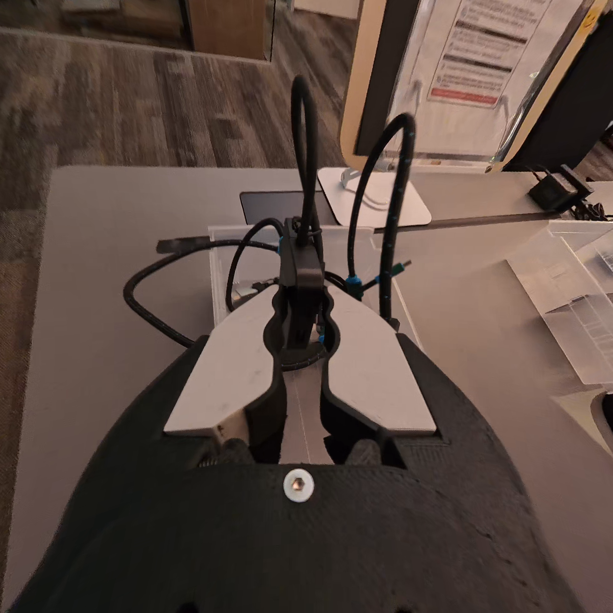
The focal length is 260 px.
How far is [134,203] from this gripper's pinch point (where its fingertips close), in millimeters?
399

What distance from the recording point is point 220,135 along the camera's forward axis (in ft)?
5.32

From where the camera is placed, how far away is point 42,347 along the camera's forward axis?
289 millimetres

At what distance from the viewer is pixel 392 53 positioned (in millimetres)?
283

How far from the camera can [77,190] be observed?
15.19 inches

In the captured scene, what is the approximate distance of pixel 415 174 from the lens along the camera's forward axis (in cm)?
61.5

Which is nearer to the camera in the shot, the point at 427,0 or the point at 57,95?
the point at 427,0

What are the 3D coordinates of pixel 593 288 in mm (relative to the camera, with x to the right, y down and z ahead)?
(467, -29, 419)

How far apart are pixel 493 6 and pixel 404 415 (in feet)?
1.50

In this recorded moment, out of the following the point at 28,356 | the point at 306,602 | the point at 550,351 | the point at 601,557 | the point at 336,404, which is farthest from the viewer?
the point at 28,356

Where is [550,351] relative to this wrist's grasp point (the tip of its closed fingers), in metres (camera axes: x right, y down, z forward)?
(0.441, 0.089, 0.319)

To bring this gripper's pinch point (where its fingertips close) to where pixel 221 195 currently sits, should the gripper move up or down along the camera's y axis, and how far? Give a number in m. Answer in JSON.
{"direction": "up", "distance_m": 0.184}

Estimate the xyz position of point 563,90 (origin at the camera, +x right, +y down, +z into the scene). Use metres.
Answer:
(0.736, -0.621, 0.738)

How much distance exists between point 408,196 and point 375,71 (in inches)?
12.28

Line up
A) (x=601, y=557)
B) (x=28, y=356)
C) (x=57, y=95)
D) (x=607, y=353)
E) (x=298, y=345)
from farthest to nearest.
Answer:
(x=57, y=95) > (x=28, y=356) > (x=607, y=353) > (x=601, y=557) > (x=298, y=345)

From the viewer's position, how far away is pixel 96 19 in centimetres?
178.4

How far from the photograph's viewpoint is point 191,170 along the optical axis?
45.5 cm

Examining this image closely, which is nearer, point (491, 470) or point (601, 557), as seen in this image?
point (491, 470)

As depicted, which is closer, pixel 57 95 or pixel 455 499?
pixel 455 499

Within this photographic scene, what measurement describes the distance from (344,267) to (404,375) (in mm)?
373

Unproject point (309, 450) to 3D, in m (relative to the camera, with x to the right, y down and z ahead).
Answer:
(0.004, 0.170, 0.304)

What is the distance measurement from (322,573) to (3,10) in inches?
129.98

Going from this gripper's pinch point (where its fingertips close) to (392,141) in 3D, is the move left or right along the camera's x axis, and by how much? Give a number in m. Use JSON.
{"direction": "right", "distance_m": 0.117}

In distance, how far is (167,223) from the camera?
1.303ft

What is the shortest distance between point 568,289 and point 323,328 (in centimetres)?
53.7

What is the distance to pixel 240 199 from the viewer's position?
0.45 meters

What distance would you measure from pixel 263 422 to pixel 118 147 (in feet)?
6.20
